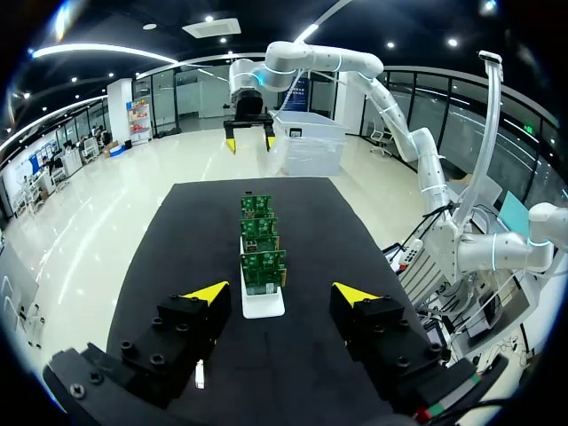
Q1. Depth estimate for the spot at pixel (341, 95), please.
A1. 171.3 inches

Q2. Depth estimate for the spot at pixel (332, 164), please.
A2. 104.4 inches

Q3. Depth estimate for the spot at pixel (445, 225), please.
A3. 19.0 inches

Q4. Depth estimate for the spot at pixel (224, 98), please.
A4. 176.8 inches

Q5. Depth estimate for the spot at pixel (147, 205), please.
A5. 74.7 inches

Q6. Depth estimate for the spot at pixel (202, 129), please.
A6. 185.1 inches

